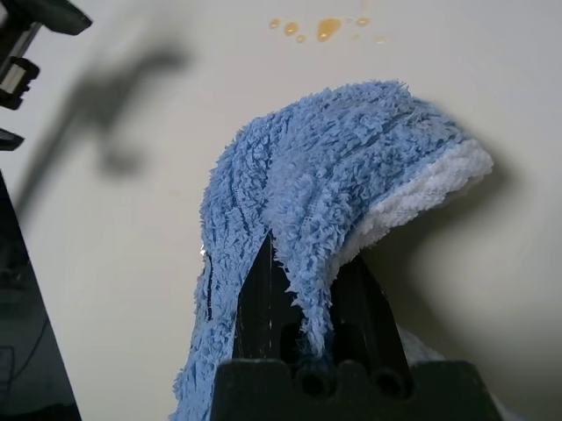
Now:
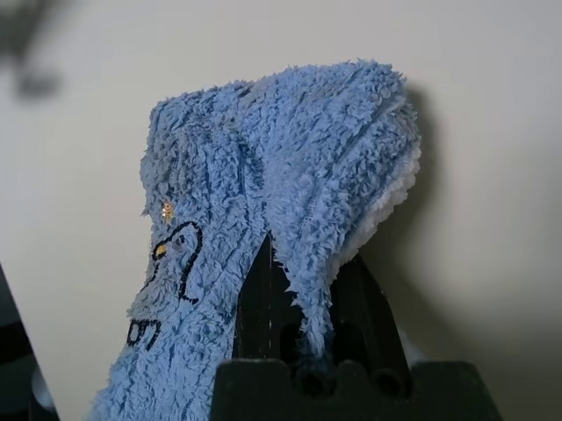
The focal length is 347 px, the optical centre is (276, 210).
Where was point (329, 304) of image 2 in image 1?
on the gripper
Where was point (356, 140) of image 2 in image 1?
moved
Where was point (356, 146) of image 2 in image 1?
moved
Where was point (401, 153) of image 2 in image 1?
moved
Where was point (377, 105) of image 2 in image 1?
moved
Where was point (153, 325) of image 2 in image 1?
hidden
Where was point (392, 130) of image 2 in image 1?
moved
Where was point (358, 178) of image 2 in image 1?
moved
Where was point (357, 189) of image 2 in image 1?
moved
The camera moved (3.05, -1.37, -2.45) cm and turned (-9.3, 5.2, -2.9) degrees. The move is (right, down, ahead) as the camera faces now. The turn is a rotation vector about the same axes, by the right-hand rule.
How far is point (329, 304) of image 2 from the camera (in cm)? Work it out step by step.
Same point in image 1: it moves with the camera, so can't triangulate
Depth ≈ 8.0 cm
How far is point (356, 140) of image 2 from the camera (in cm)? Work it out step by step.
Same point in image 1: it moved, so can't triangulate
Depth ≈ 9.2 cm
